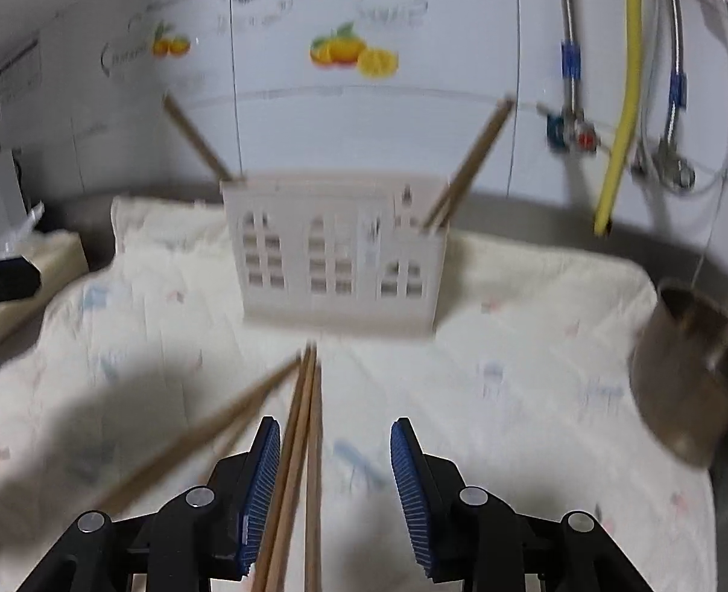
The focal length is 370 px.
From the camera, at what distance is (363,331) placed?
346mm

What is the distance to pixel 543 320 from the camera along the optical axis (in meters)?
0.380

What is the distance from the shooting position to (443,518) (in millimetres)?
70

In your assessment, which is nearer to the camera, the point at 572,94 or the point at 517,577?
the point at 517,577

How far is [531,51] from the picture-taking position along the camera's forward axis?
31.4 centimetres

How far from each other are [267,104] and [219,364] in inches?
12.20

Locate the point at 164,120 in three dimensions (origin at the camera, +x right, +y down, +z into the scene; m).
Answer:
(-0.269, -0.254, 0.422)

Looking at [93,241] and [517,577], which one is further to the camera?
[93,241]

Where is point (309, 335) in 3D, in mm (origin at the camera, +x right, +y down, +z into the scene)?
(-52, 38, 349)

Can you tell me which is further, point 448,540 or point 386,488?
point 386,488

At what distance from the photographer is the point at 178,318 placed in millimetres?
369

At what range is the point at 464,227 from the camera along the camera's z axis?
41.1 cm

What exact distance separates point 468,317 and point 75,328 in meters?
0.453

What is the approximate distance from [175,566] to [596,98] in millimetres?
494

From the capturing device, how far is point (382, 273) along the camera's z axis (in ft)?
1.036

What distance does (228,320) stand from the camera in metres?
0.369

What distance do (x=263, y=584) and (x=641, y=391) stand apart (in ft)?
1.100

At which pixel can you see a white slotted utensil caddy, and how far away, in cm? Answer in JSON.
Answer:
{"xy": [339, 257], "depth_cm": 31.0}

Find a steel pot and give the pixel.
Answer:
(706, 371)
